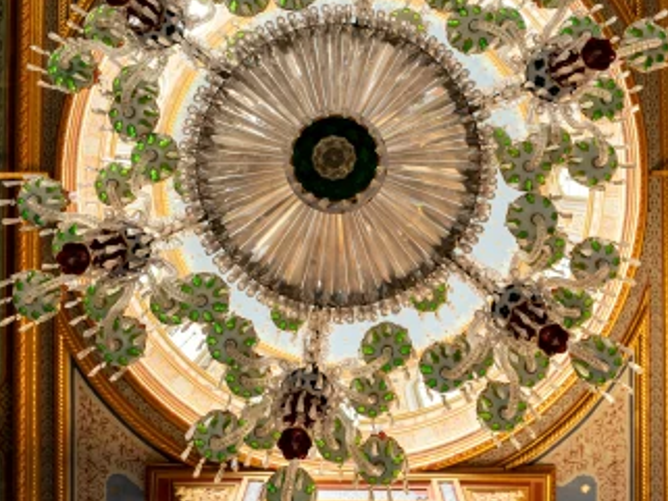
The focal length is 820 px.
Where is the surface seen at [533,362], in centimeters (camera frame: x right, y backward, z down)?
(107, -447, 59)

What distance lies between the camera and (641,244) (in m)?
8.20

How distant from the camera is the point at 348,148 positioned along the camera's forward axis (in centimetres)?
447

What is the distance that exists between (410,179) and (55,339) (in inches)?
210

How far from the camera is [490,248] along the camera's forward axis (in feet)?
38.8

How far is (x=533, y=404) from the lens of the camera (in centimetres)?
854

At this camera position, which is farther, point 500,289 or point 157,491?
point 157,491

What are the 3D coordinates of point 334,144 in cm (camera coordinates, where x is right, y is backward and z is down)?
(0, -447, -59)

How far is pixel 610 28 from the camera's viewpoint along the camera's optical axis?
25.8ft

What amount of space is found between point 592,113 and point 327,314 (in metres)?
1.87

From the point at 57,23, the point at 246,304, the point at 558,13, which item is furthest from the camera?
the point at 246,304

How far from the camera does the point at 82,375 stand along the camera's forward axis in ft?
28.4

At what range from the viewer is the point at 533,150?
4.44 meters

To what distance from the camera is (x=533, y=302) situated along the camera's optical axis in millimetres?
4445

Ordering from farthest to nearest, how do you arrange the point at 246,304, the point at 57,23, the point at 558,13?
the point at 246,304 → the point at 57,23 → the point at 558,13

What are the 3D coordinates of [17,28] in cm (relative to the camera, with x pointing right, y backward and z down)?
(-305, -780, -216)

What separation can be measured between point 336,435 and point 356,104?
1.78 metres

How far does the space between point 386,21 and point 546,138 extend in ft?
3.58

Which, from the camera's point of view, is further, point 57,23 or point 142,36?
point 57,23

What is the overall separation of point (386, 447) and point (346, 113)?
1850 millimetres

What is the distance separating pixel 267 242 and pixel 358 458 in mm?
1282

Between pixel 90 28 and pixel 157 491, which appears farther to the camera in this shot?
pixel 157 491

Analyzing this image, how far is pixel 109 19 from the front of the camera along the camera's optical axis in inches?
172
